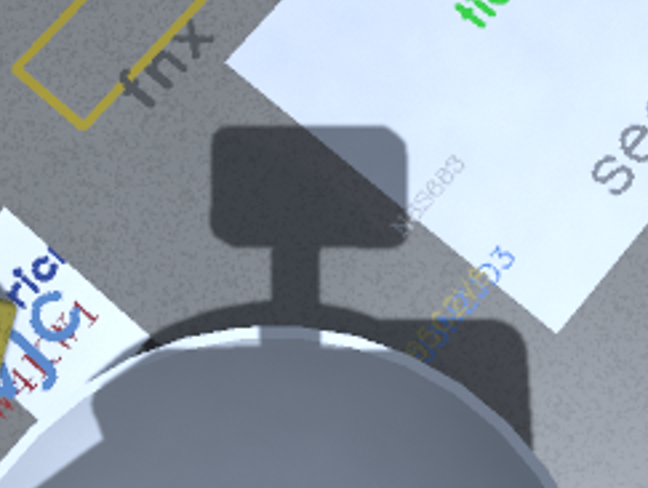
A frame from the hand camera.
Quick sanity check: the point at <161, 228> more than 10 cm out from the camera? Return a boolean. True
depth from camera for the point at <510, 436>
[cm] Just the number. 19.6
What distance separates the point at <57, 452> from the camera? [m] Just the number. 0.225
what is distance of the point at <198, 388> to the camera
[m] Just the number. 0.233
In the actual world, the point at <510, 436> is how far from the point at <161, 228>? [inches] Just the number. 5.6
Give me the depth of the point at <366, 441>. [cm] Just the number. 24.2
